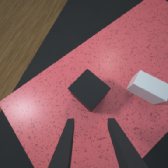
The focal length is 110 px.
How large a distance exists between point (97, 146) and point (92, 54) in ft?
0.741

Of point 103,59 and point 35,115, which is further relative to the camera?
point 103,59

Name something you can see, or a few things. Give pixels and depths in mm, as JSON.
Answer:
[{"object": "block", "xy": [88, 89], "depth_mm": 202}]

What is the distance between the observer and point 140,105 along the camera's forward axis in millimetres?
254

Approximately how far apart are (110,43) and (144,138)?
0.251 meters

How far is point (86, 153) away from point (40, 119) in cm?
12.9

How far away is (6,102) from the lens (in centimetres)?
27.2

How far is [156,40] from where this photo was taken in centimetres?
30.6

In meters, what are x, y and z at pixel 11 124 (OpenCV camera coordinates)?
(-0.167, 0.094, 0.255)

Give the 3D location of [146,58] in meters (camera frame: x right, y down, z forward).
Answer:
(0.168, -0.068, 0.290)

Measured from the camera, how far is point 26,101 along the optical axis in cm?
27.0

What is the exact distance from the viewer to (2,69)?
1.062 metres

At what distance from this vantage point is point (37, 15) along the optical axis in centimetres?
125.3

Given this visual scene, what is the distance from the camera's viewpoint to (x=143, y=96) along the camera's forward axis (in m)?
0.246

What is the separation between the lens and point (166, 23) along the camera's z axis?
32.2 cm

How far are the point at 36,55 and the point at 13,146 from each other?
0.750ft

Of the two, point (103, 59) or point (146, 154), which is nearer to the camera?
point (146, 154)
